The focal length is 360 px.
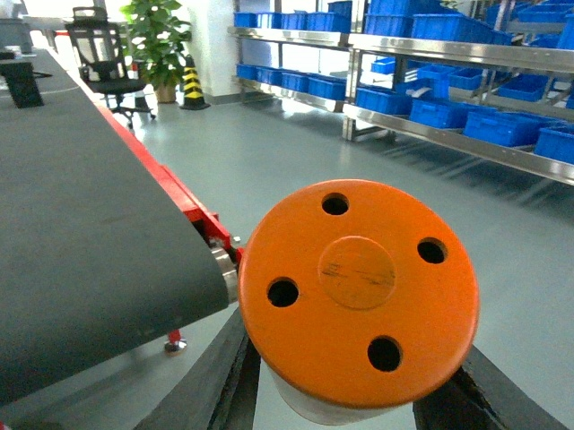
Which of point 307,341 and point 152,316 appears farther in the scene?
point 152,316

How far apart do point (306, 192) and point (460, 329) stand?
3.8cm

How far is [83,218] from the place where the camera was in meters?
0.567

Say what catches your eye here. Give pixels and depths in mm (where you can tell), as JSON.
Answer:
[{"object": "orange cap", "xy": [359, 286], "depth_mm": 65}, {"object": "office chair", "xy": [103, 57]}]

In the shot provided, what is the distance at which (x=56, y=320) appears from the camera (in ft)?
1.266

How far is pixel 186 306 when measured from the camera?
0.446m

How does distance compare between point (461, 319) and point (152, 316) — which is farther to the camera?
point (152, 316)

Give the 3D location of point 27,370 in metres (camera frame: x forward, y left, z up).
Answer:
(0.364, 0.270, -0.150)

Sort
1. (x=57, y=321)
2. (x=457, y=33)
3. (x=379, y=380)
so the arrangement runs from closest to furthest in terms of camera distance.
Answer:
(x=379, y=380), (x=57, y=321), (x=457, y=33)

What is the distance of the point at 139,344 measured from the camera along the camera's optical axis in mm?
433

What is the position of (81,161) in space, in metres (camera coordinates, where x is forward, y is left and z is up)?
(0.781, 0.463, 0.133)

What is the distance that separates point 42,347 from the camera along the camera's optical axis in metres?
0.370

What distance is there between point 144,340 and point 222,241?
171 millimetres

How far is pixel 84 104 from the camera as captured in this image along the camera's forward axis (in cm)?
119.5

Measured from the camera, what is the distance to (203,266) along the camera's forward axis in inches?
18.53

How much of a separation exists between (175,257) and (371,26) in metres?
2.751

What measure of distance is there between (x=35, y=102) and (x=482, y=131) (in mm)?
2369

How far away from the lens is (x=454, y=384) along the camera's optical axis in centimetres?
6.8
